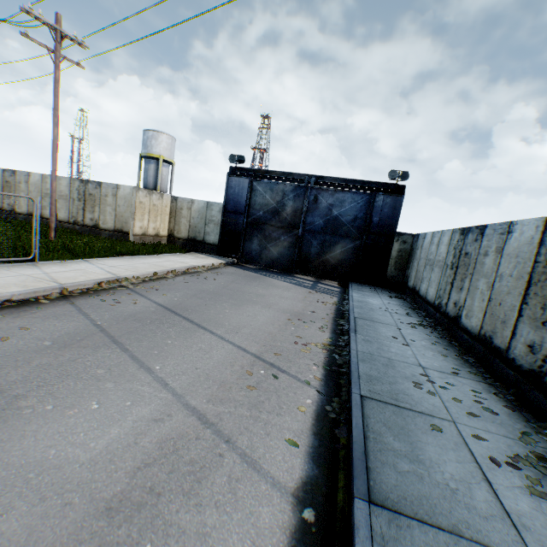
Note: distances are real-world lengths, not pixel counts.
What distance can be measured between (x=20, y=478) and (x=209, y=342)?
3517 millimetres

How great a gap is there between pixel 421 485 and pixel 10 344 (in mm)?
6232

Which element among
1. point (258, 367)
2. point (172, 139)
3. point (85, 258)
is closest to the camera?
point (258, 367)

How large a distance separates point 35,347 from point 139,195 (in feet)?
46.7

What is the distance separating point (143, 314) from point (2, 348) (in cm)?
262

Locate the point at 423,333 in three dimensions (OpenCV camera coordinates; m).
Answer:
(4.57, 1.83, 8.33)

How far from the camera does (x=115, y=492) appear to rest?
2.48 meters

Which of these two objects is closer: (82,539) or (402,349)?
(82,539)

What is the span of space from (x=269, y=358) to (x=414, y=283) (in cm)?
1084

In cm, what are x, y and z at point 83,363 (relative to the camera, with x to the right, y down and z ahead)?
(-302, 143, 435)

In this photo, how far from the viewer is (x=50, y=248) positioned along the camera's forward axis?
37.3 ft

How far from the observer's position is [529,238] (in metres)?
5.59

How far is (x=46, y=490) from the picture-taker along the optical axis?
240 centimetres

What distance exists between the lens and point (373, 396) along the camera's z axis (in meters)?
4.39

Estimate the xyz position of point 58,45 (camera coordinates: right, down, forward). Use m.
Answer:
(-9.14, -9.69, 11.63)

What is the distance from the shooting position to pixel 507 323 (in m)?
5.76

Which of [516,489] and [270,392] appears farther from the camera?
[270,392]

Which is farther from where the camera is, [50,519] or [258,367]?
[258,367]

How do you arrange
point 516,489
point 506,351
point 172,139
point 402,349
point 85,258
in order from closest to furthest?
point 516,489 < point 506,351 < point 402,349 < point 85,258 < point 172,139

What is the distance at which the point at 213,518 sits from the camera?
7.86 ft

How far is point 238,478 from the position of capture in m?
2.81

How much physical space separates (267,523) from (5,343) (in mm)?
5027

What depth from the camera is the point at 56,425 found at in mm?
3102
